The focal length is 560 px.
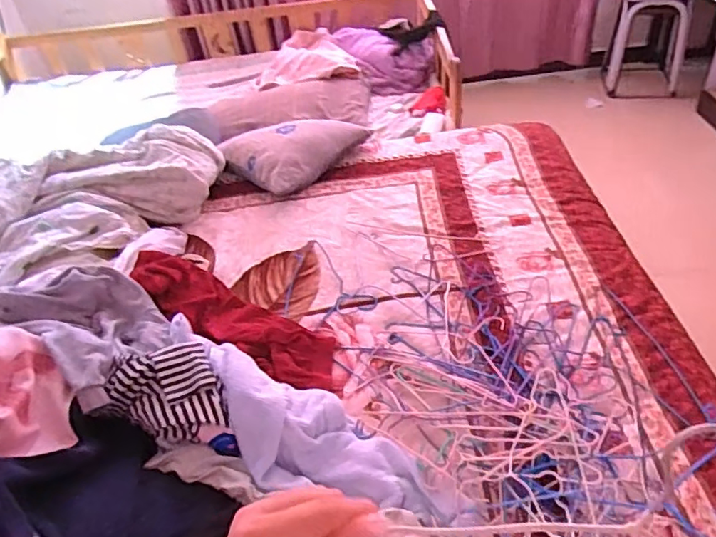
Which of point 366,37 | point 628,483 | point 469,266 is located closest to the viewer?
point 628,483

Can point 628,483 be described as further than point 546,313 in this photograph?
No

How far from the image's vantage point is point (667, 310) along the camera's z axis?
129.8 centimetres

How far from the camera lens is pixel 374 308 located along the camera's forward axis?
54.80 inches

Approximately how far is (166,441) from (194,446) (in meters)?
0.05

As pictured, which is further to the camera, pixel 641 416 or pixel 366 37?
pixel 366 37

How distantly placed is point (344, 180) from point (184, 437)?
1.00m

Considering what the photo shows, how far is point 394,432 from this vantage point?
1.10 meters

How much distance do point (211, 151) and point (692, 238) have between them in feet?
5.85

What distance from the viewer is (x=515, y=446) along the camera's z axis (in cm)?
101.5

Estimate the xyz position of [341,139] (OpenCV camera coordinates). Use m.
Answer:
(-0.053, -0.432, 1.875)

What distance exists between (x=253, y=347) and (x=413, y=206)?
669 mm

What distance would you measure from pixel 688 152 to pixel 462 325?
1.82 metres

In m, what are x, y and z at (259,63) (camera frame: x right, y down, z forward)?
(-0.455, -0.952, 2.622)

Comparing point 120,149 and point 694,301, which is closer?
point 120,149

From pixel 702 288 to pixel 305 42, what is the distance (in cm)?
199.7

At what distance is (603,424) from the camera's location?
1.04m

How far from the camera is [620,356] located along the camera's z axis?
1.20 metres

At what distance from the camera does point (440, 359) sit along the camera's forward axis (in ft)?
4.06

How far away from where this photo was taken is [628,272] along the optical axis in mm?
1372

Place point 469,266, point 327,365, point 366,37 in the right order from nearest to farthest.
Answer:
point 327,365 → point 469,266 → point 366,37

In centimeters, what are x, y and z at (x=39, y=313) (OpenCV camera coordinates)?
(-69.7, 9.9, 125.8)

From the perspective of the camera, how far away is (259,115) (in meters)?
2.12
